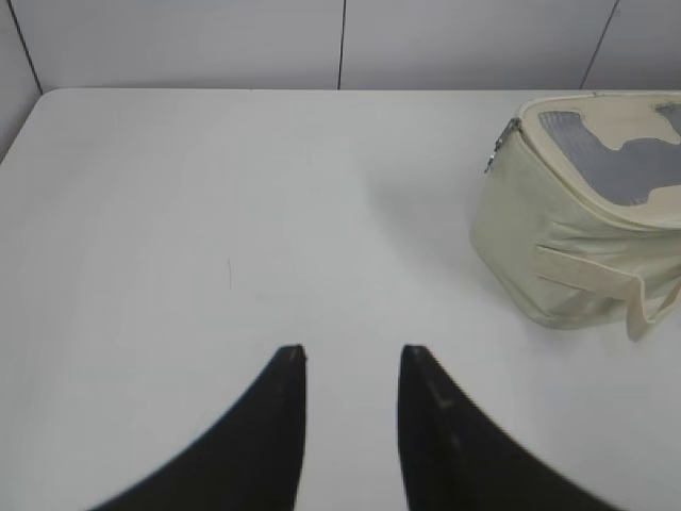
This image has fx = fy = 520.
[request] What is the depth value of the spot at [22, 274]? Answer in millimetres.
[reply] 439
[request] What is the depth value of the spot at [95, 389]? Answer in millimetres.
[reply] 370
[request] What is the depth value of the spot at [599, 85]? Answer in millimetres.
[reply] 777
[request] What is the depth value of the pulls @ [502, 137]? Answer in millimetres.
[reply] 430
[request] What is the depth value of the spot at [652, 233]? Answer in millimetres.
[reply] 356
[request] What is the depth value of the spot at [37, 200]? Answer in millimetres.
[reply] 502
